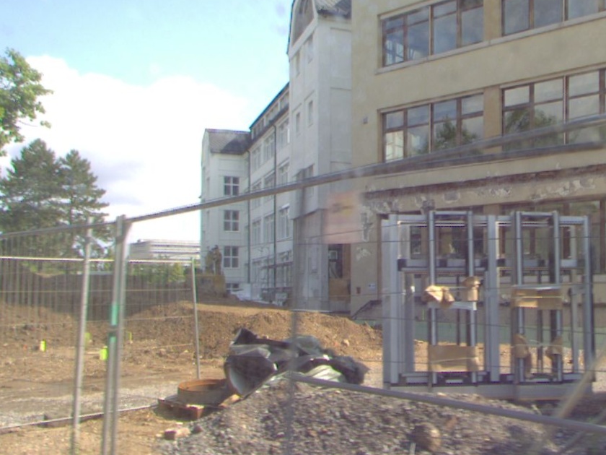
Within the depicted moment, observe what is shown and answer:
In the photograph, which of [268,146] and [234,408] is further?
[268,146]

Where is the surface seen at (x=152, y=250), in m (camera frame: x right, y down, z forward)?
(-0.84, 0.13, 4.25)

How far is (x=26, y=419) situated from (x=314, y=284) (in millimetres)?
33416

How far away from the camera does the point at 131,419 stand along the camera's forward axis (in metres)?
8.91

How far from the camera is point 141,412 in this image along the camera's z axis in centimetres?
920

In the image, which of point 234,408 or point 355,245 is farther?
point 355,245

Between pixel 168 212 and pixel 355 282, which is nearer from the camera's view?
pixel 168 212

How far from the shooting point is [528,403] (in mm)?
8855

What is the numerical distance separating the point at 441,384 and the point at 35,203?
8097cm

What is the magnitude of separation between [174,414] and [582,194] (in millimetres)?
17915

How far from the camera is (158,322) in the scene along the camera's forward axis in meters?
20.7

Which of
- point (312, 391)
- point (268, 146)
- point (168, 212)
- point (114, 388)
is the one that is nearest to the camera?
point (168, 212)

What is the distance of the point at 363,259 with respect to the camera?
98.2ft

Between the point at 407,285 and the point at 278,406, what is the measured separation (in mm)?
2316

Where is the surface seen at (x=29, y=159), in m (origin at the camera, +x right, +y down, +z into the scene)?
(-29.66, -6.98, 85.33)

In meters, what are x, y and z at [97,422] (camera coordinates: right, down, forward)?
(-2.48, 2.31, 9.06)

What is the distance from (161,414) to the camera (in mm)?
9008

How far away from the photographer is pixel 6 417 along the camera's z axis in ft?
33.7

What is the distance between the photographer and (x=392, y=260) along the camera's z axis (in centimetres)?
957

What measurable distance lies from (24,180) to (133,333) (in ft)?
229

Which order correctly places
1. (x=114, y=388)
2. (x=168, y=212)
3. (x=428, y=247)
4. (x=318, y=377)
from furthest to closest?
(x=428, y=247)
(x=114, y=388)
(x=318, y=377)
(x=168, y=212)

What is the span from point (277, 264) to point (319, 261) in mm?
26522

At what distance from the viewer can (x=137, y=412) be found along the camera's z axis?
9194mm
